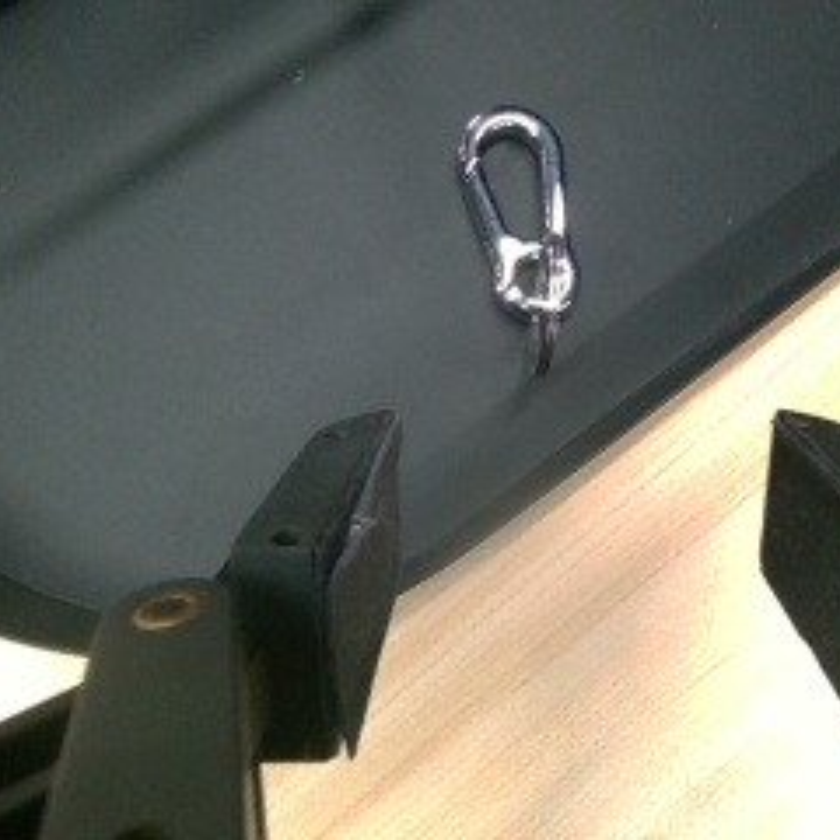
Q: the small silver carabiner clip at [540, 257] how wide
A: 0.7 inches.
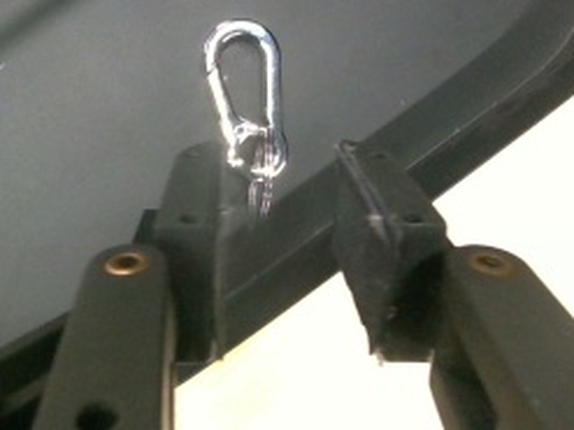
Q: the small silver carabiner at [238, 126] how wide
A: 0.8 inches.
